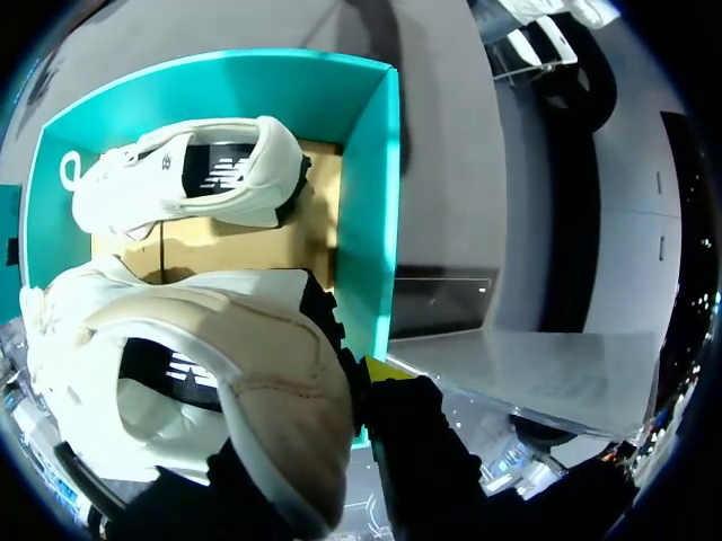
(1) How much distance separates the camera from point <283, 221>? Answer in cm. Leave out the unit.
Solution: 24.7
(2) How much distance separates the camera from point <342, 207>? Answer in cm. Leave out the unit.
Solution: 24.3
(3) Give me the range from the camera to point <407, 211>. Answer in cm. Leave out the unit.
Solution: 28.9
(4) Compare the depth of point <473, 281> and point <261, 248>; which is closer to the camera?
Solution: point <261, 248>
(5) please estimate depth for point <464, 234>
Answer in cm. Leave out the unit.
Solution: 31.7
